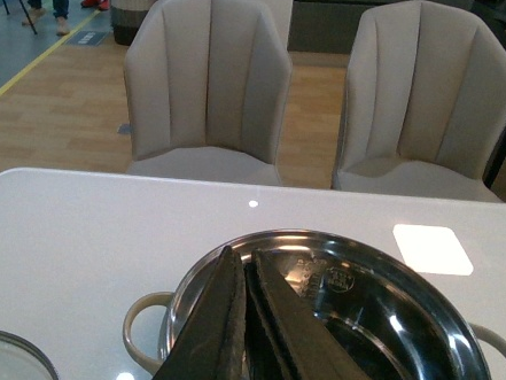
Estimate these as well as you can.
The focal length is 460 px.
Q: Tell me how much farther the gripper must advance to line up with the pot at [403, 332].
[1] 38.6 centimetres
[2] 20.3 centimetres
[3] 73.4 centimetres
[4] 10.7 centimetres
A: 2
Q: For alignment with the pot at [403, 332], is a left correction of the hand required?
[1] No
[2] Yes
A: 1
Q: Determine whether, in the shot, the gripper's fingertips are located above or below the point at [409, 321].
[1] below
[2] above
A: 2
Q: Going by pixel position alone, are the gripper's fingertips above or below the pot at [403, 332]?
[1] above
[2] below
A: 1
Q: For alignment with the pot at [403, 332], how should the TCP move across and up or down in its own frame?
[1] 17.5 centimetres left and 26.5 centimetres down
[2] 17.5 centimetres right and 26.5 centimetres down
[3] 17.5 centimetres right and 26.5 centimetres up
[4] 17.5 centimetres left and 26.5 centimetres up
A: 2
